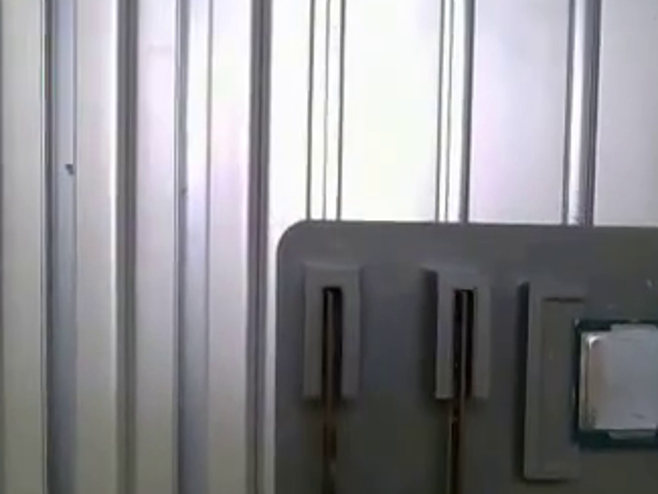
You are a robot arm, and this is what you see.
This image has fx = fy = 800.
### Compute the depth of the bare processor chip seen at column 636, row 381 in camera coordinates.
Depth: 22.5cm.

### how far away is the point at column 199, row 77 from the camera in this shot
The depth is 24.9cm.

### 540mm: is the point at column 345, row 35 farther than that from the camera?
no

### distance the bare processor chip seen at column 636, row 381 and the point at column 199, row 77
Just about 15.8cm.

